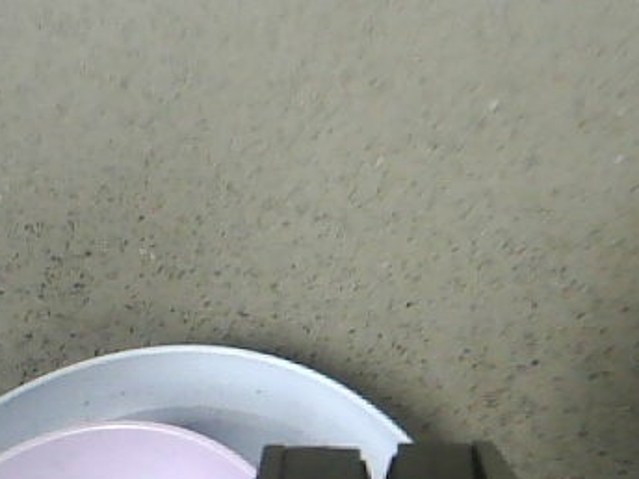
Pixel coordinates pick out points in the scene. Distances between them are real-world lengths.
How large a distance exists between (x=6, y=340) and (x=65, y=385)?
60mm

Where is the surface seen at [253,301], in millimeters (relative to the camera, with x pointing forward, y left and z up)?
(389, 27, -26)

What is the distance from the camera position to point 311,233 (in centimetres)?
40.7

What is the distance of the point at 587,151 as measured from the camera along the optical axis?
1.381 feet

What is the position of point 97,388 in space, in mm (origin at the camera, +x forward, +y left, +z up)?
(342, 80, -55)

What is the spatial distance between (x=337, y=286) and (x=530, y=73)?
0.500 ft

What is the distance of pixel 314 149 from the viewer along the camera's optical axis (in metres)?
0.434

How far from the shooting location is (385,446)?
12.63 inches

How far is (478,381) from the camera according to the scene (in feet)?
1.185

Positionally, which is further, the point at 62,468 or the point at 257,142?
the point at 257,142

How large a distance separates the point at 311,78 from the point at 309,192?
0.070m

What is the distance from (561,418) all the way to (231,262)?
15.3 cm

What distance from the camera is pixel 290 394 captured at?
33.4 cm

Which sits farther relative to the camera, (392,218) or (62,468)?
(392,218)

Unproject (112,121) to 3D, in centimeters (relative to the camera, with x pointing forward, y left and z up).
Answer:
(45.3, 9.9, 5.7)

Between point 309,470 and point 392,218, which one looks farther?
point 392,218

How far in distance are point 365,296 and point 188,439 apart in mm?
120

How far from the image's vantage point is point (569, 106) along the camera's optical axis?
438 millimetres

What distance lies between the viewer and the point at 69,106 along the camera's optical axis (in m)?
0.461

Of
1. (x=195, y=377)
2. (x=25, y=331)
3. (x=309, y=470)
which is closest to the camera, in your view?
(x=309, y=470)

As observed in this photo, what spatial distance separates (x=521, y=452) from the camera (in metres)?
0.343

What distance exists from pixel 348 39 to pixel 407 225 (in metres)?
0.120

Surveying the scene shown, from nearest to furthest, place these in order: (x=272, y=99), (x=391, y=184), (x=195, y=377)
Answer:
(x=195, y=377) < (x=391, y=184) < (x=272, y=99)
